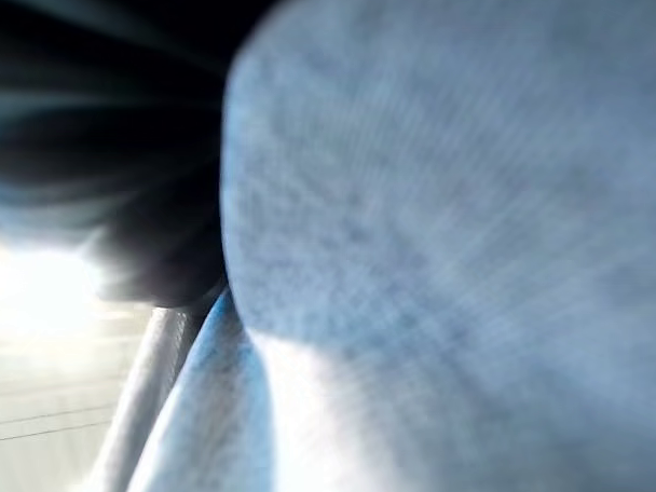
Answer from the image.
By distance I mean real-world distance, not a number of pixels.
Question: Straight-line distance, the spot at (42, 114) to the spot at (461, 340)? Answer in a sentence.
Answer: Taking depth into account, the spot at (42, 114) and the spot at (461, 340) are 70 millimetres apart.

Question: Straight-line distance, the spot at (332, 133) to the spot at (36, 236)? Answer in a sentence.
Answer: Taking depth into account, the spot at (332, 133) and the spot at (36, 236) are 58 millimetres apart.

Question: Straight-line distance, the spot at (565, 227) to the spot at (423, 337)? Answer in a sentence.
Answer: Taking depth into account, the spot at (565, 227) and the spot at (423, 337) are 24 millimetres apart.

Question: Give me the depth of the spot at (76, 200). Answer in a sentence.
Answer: By my estimate, the spot at (76, 200) is 59 millimetres from the camera.

